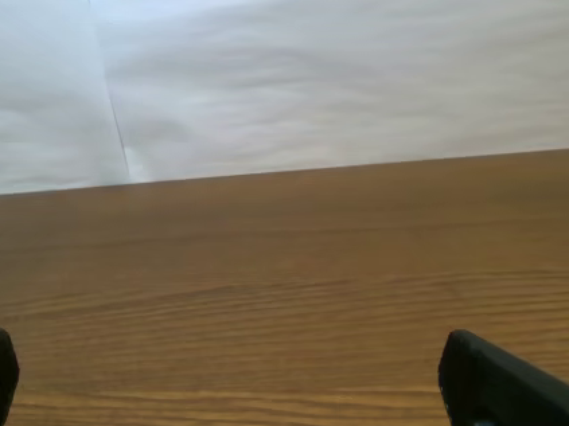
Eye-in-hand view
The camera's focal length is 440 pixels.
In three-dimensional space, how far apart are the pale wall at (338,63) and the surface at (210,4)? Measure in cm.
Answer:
Somewhere around 17.6 centimetres.
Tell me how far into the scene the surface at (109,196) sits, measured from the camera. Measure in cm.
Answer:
Estimated at 62.1 centimetres.
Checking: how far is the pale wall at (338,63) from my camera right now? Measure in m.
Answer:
About 0.574 metres from the camera.
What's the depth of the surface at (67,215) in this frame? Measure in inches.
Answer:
It's roughly 22.6 inches from the lens.
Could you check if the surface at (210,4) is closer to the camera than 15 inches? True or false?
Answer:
False
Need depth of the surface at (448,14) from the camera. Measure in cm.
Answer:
That's 54.9 centimetres.
